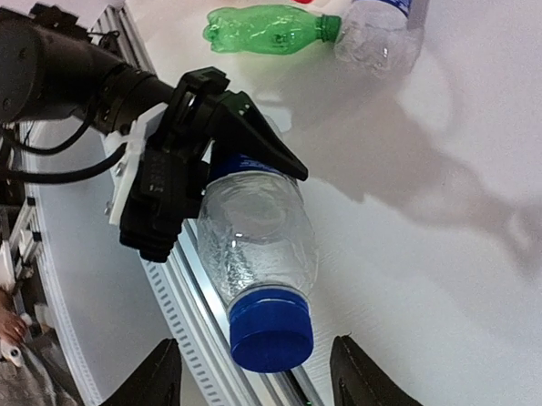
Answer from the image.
Operator: Scanning this image right to left, as in Arabic, would you reach the blue-labelled bottle located at (383, 14) before or after the centre?
[A] before
[B] after
Robot: [A] before
Operator: If the image were rotated 180 degrees, which side of the blue-labelled bottle located at (383, 14) would the green bottle located at (264, 26) be on, right or left?
[A] right
[B] left
Robot: [A] right
